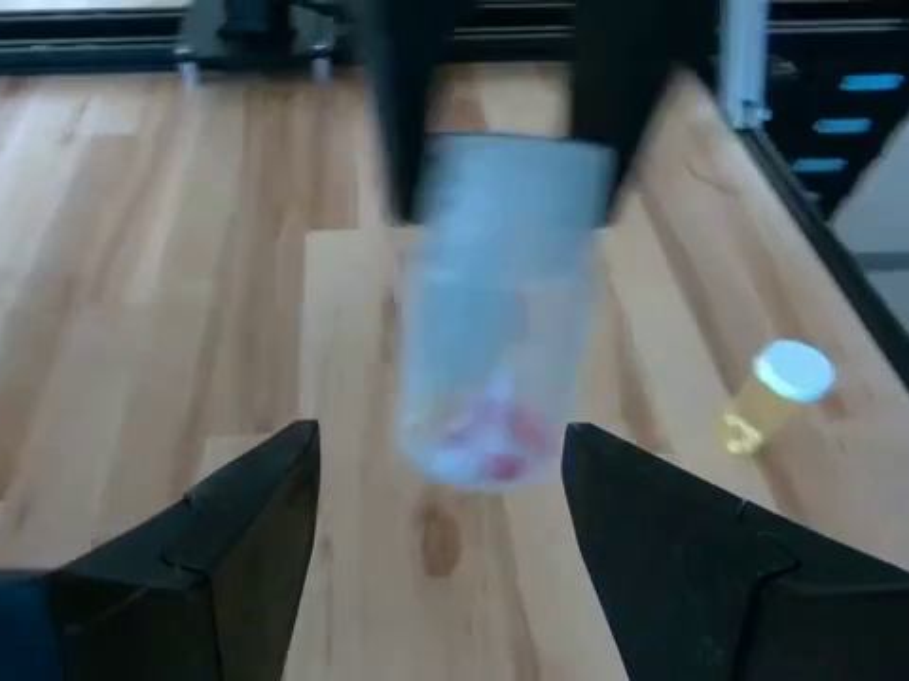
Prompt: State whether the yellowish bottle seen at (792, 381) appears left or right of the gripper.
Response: Right.

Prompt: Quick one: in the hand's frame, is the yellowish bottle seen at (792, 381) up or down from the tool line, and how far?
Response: 4.3 centimeters down.

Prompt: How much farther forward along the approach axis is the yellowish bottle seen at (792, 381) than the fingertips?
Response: About 13.2 centimeters.

